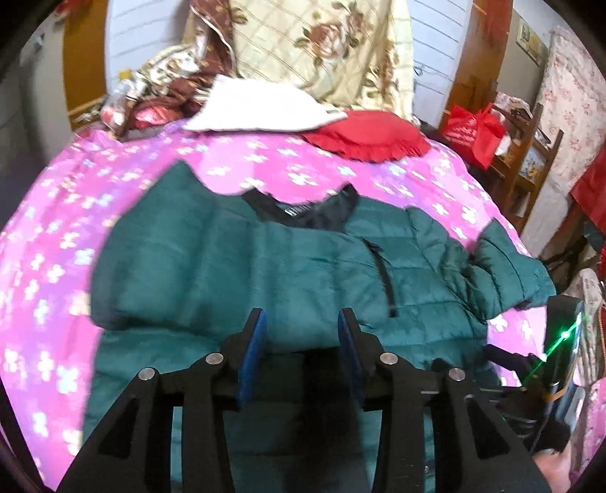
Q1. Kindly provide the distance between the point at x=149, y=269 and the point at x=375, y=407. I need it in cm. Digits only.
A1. 14.9

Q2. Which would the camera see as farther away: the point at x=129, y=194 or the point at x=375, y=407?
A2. point at x=129, y=194

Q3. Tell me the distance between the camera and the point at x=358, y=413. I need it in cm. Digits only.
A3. 15.7

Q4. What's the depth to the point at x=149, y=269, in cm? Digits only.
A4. 13.1

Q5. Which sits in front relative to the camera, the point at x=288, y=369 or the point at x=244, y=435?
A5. point at x=244, y=435

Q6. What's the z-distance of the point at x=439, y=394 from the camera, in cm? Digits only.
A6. 6.0

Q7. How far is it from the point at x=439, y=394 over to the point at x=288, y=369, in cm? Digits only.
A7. 14.2

